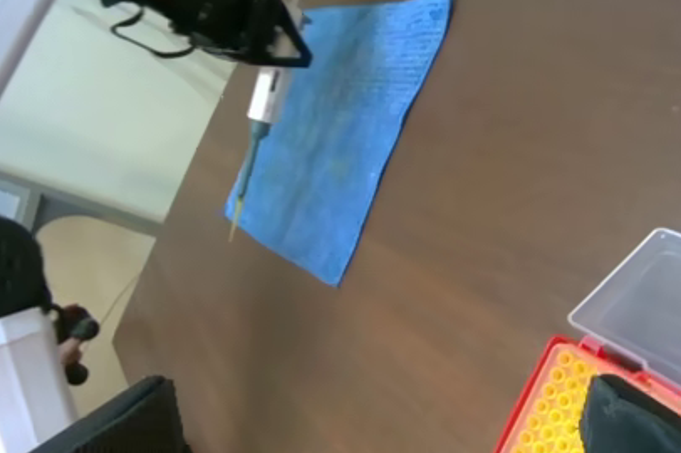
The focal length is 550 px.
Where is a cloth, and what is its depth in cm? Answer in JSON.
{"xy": [373, 42], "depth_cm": 61.3}
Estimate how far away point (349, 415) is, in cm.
46.1
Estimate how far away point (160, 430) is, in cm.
8.9
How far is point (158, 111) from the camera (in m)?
1.600
